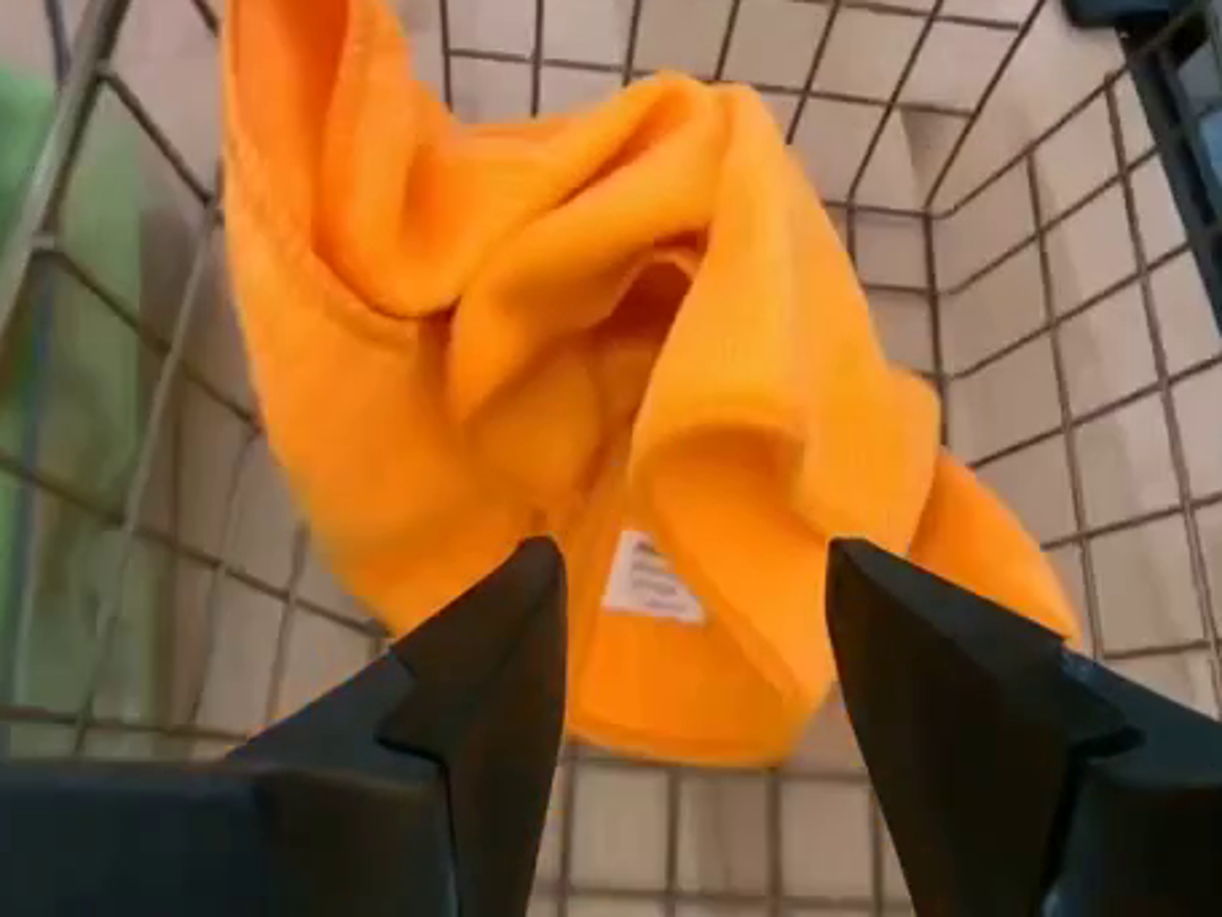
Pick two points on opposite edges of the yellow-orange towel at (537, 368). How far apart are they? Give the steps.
Real span ~ 11.7 cm
Opposite edges: (306, 513), (813, 196)
Span in the image = sqrt((813 - 306)**2 + (513 - 196)**2) = 598 px
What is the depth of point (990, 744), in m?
0.07
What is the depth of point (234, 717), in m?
0.21
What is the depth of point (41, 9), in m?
0.27
